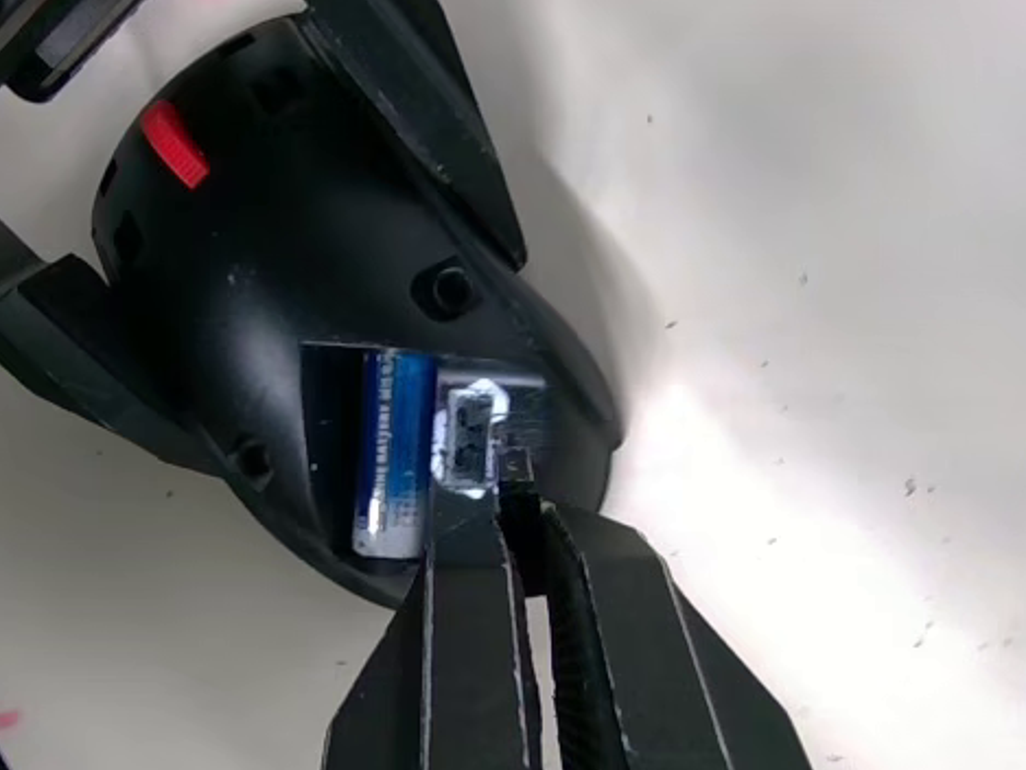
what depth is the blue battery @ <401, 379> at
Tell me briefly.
Estimated at 126 mm.
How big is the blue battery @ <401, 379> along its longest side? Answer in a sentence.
It measures roughly 31 mm.
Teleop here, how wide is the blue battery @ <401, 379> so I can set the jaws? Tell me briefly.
10 mm
